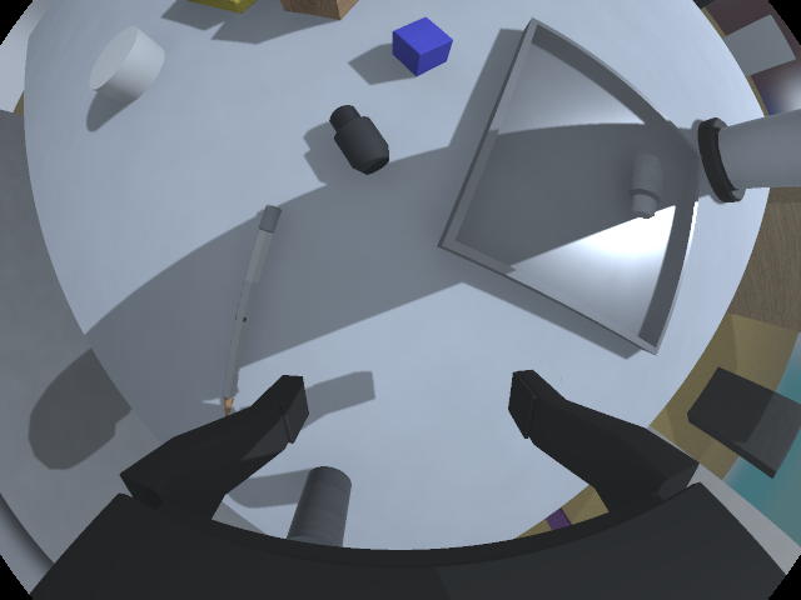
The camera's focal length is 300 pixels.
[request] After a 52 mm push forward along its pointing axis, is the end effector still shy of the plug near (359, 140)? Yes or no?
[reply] no
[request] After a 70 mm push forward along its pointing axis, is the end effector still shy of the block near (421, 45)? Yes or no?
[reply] no
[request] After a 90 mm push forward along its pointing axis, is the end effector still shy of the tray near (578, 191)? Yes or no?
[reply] no
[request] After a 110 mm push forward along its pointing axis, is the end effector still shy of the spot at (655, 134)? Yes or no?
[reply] no
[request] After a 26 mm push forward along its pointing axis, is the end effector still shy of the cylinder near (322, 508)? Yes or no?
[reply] no
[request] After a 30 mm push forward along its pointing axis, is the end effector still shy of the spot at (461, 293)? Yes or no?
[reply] yes
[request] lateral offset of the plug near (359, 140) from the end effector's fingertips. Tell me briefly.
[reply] About 24 mm to the left, I think.
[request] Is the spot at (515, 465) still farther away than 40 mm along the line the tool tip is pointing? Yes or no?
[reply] yes
